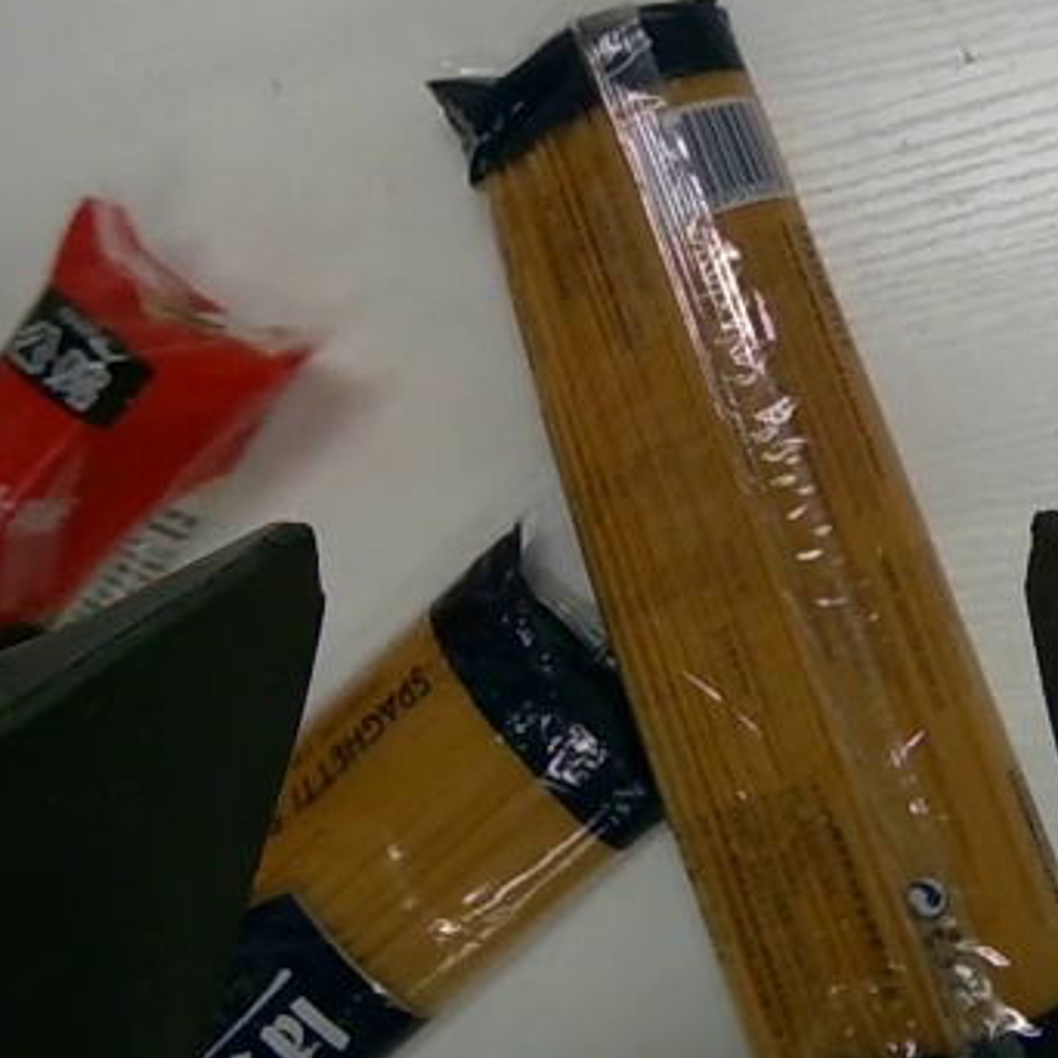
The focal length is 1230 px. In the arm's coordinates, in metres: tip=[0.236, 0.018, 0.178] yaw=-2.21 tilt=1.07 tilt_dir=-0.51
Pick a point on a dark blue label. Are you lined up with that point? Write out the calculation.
Dark blue label: at (307, 1022)
Spot straight below the gripper: (822, 568)
Offset right in the image ≈ -0.125 m
Offset up in the image ≈ -0.104 m
Image right, in the arm's axes = (cos(yaw), sin(yaw)) = (cos(-2.21), sin(-2.21)) = (-0.597, -0.803)
Image up, in the arm's axes = (-sin(yaw), cos(yaw)) = (0.803, -0.597)
Move = offset right × image right + offset up × image up = -0.125 × (-0.597, -0.803) + (-0.104) × (0.803, -0.597) = (-0.009, 0.162) m
Target = tip + move = (0.236, 0.018) + (-0.009, 0.162) = (0.227, 0.180) m
Distance to move = √((-0.009)² + 0.162²) = 0.162 m
Lined up (within 0.02 m)? 0.162 ≥ 0.02, so no
